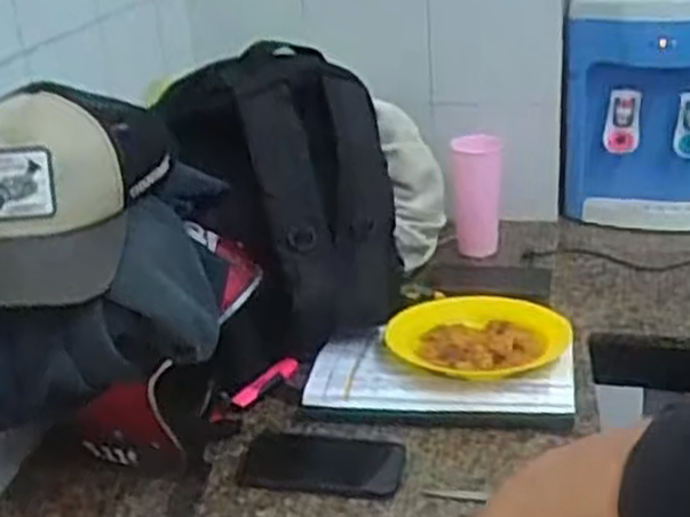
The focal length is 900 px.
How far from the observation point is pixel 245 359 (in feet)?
3.384

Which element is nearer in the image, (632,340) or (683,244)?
(632,340)

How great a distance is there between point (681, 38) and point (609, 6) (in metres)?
0.108

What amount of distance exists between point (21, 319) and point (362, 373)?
41.6 centimetres

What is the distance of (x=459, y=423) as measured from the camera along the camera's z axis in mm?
966

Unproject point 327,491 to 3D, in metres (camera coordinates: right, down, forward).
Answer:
(-0.017, 0.226, 0.879)

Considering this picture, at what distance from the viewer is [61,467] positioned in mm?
951

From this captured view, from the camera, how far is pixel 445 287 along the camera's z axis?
1242 mm

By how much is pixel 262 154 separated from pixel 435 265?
34.0 centimetres

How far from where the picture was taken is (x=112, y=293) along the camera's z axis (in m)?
0.757

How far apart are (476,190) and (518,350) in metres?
0.374

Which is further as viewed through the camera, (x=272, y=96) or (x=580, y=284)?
(x=580, y=284)

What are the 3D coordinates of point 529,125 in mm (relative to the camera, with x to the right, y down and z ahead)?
(302, -219, 1482)

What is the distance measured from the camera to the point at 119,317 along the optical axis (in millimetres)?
763

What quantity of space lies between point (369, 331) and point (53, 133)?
1.470ft

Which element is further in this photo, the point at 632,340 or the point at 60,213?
the point at 632,340

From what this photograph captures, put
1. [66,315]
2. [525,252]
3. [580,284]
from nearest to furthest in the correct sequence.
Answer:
[66,315] < [580,284] < [525,252]

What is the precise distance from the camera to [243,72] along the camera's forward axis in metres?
1.065

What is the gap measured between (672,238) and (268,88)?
0.650 metres

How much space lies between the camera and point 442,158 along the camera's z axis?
1301 mm

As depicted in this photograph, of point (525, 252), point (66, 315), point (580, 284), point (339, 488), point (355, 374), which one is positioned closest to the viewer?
point (66, 315)

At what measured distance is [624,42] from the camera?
1.253 metres

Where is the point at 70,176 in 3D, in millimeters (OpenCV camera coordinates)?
(-238, -71, 785)
